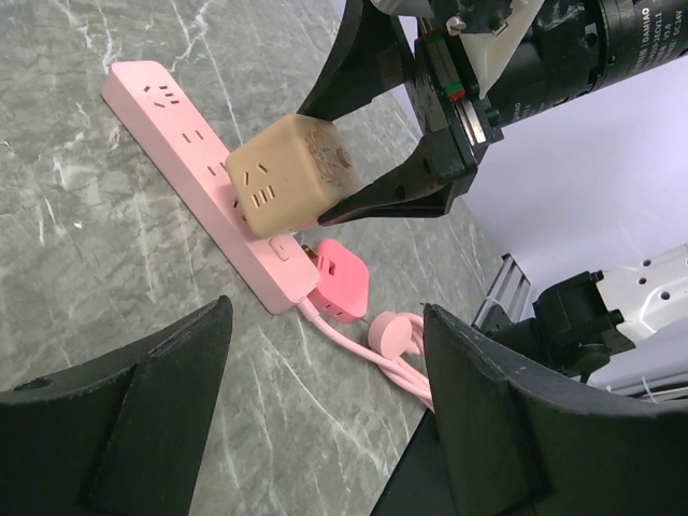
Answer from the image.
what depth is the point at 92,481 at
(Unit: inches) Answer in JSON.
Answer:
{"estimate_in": 2.7}
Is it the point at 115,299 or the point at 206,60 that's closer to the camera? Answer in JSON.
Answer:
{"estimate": "point at 115,299"}
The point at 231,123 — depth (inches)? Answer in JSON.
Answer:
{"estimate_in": 14.7}
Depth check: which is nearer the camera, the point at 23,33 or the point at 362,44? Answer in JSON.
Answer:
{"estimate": "point at 362,44"}
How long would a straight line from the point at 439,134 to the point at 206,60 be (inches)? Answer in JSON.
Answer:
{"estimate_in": 12.3}
